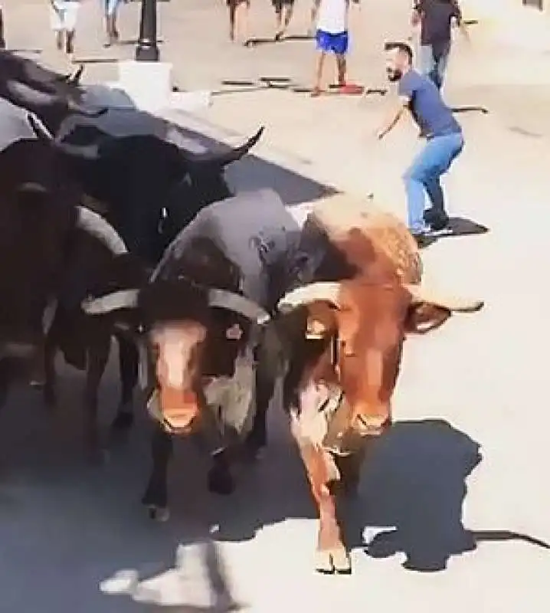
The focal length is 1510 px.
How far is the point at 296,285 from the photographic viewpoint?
7543 mm

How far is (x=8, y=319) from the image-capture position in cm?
796

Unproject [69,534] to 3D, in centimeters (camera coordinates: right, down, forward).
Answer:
(-102, 113, 745)

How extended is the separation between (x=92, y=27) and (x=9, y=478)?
19282 mm

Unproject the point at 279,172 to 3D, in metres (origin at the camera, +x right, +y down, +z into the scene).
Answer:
(0.05, -1.36, 15.33)

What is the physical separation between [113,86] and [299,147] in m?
2.52

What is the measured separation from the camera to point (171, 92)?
60.6 feet

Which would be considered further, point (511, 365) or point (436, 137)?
point (436, 137)

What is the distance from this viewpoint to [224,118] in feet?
60.0

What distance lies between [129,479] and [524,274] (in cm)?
502

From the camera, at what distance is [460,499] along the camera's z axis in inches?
315

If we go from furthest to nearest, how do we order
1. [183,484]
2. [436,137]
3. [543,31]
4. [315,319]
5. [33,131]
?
[543,31]
[436,137]
[33,131]
[183,484]
[315,319]

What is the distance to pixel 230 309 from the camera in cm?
702

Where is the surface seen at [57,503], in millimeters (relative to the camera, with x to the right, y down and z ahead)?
(-1121, 1015, 7793)

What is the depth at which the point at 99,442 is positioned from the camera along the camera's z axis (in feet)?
27.6

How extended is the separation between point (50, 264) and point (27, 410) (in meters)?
1.36

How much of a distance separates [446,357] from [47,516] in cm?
354

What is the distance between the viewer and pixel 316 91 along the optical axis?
20203 millimetres

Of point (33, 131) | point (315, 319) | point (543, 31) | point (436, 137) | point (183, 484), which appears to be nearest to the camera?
point (315, 319)

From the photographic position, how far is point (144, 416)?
8.77 meters

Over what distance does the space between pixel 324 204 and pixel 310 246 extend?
1.83 feet

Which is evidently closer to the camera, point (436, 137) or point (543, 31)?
point (436, 137)

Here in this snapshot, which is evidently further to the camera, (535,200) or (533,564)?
(535,200)
